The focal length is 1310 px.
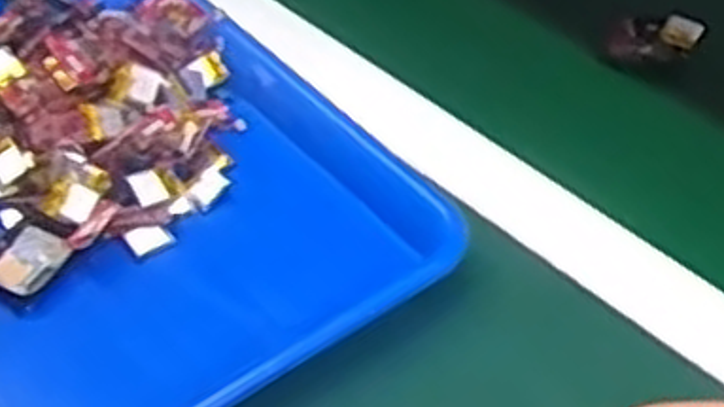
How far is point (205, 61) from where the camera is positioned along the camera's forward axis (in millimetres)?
690

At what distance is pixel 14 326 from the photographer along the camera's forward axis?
58.9 centimetres

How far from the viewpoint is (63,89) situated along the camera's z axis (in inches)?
24.25

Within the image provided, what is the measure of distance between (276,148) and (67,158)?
0.11 m

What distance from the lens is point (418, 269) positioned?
565 mm

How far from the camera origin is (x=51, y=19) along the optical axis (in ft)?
2.13

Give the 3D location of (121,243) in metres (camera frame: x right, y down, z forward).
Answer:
(-0.111, 0.018, 0.612)

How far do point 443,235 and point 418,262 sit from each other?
1.7 centimetres

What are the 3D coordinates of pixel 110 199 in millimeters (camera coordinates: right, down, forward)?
(-117, -2, 619)

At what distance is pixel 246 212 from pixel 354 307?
0.11 meters

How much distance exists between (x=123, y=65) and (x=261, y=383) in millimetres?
190

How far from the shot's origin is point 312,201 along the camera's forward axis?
2.084ft

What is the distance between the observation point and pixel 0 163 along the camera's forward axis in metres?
0.63

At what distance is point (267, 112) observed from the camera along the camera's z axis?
68.0 cm

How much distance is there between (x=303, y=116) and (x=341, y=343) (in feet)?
0.57

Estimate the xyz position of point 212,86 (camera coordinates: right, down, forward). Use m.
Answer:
(-0.078, -0.061, 0.689)

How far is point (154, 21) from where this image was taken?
696 mm

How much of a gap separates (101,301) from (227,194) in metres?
0.08
